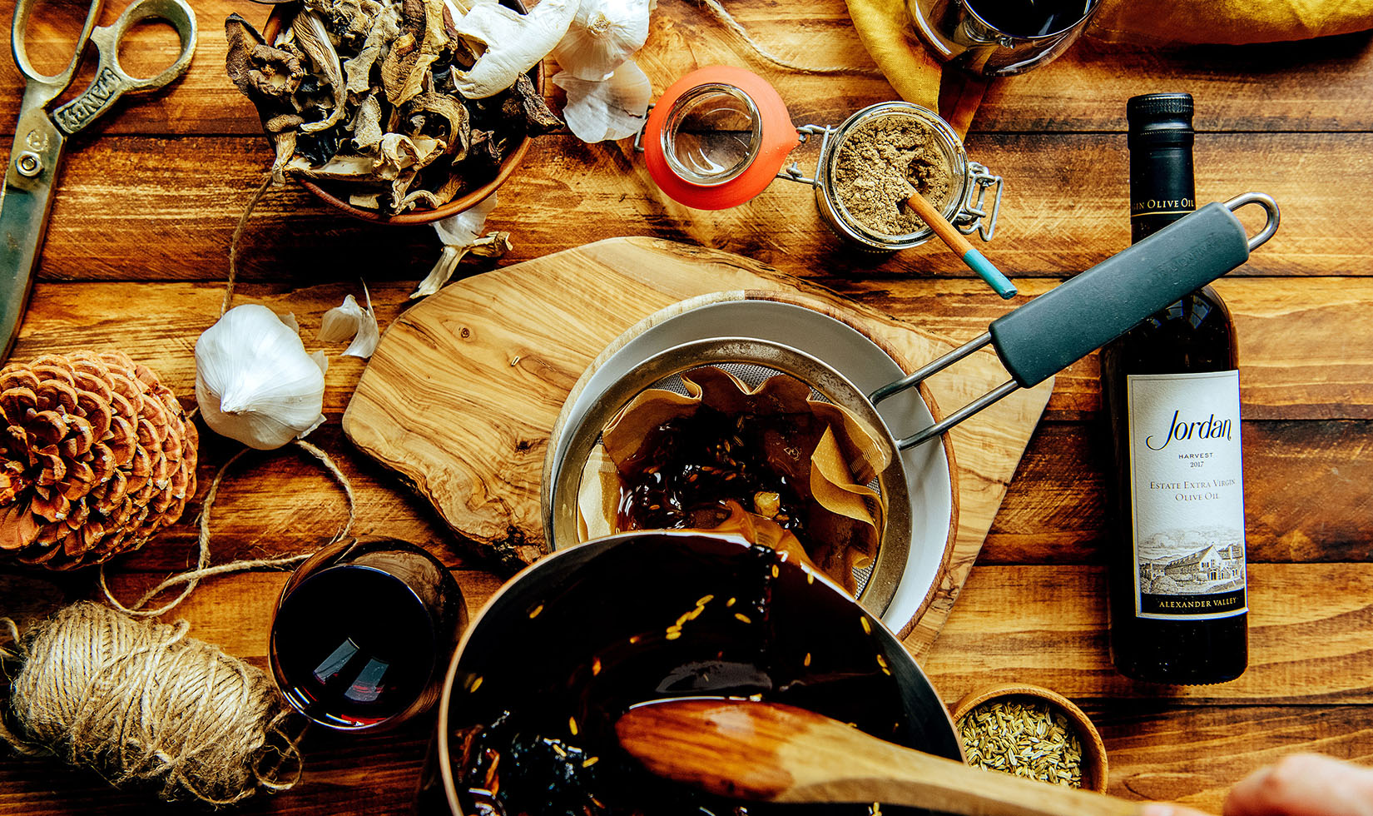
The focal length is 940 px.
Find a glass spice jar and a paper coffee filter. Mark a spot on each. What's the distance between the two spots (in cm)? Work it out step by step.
Glass spice jar: pixel (760, 135), depth ≈ 43.6 cm
Paper coffee filter: pixel (828, 465), depth ≈ 38.4 cm
Offset in the image plane ≈ 15.2 cm
Depth offset = 43.6 − 38.4 = 5.2 cm
Total distance = √(offset in the image plane² + depth offset²) = √(15.2² + 5.2²) = 16.1 cm
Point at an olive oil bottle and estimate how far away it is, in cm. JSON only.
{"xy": [1176, 448], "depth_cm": 42.3}
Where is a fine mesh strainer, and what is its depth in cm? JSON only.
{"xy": [1011, 335], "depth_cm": 36.4}
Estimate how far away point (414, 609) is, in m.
0.404
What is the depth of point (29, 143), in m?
0.459
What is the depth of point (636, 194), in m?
0.475
